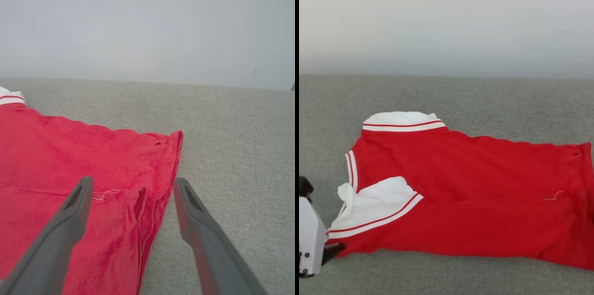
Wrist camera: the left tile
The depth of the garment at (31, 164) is 0.257 metres.
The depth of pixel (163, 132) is 0.296 metres.
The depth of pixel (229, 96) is 0.364 metres.
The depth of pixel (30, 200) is 0.222 metres.
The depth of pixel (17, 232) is 0.201 metres.
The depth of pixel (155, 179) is 0.238 metres.
